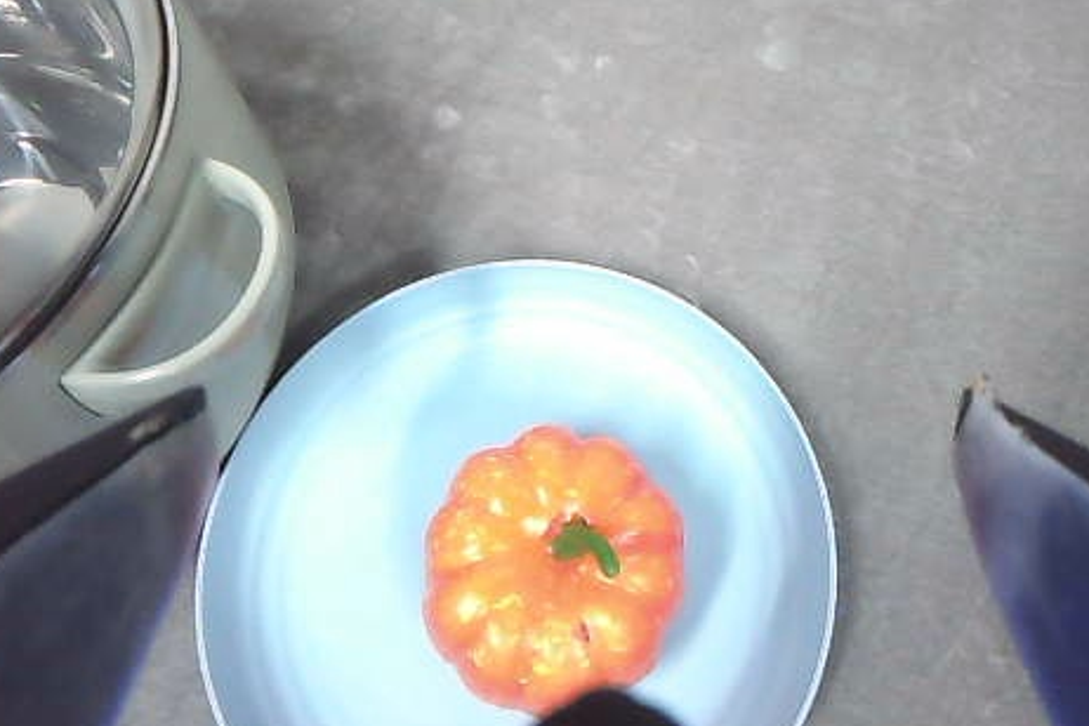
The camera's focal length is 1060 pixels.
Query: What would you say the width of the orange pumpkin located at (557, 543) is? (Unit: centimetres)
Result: ~7.3 cm
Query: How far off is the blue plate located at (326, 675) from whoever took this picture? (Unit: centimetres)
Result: ~33.6 cm
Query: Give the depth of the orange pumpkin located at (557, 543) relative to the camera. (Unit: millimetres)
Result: ~300 mm
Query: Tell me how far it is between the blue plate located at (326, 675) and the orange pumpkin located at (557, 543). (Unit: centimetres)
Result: ~9.7 cm
